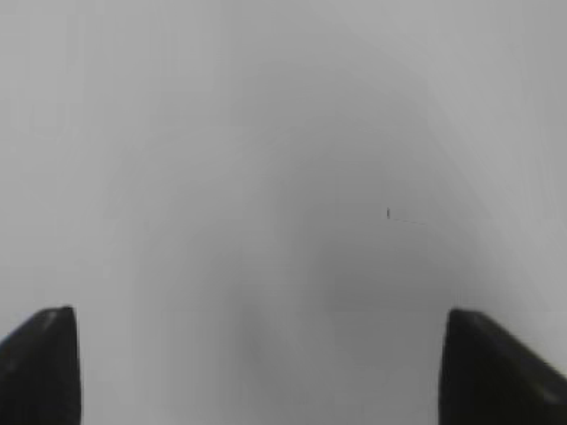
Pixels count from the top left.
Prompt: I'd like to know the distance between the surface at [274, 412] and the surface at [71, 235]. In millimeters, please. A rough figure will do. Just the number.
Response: 104

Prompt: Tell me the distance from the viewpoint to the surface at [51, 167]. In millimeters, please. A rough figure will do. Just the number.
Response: 286

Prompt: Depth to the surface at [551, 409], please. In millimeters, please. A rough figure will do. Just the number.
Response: 86

